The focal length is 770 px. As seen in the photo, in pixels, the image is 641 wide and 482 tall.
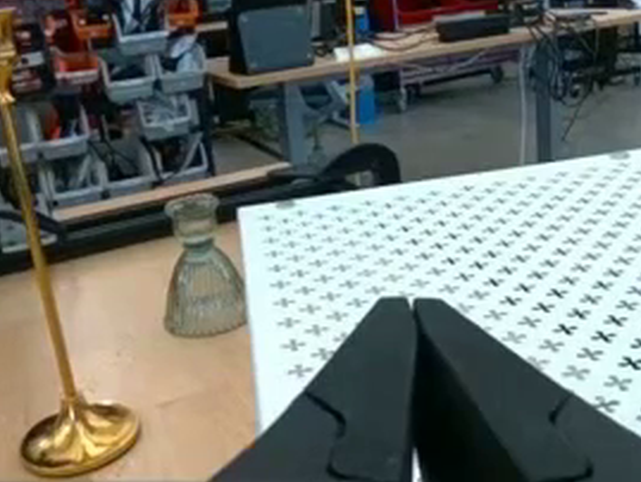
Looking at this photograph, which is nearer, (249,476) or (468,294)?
(249,476)

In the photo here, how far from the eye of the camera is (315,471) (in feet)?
0.201

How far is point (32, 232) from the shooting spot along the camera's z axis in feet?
1.380

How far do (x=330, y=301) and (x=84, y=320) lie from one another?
0.409m

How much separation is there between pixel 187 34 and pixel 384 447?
253.5 cm

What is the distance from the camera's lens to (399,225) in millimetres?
337

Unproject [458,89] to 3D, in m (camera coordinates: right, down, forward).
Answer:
(1.000, -1.098, 5.514)

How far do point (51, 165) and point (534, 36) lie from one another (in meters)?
1.805

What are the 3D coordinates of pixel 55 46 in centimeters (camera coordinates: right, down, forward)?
(-84.6, -62.3, 243.8)

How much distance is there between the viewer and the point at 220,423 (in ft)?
1.527

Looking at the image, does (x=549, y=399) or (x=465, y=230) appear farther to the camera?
(x=465, y=230)

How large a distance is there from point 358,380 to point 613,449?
0.99 inches

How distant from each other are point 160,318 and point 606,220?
0.390 m

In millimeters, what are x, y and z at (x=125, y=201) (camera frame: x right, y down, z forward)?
(-227, -47, 896)

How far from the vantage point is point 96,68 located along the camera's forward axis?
244.6 centimetres

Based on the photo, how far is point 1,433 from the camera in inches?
19.03

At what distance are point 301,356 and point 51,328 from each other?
0.800 feet

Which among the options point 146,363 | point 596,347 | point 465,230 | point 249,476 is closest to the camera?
point 249,476

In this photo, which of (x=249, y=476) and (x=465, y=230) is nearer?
(x=249, y=476)

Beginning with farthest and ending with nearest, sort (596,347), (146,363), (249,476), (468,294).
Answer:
(146,363)
(468,294)
(596,347)
(249,476)

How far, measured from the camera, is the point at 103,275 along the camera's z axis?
2.359 ft

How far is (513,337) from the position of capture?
0.242 meters

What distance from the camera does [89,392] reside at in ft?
1.700
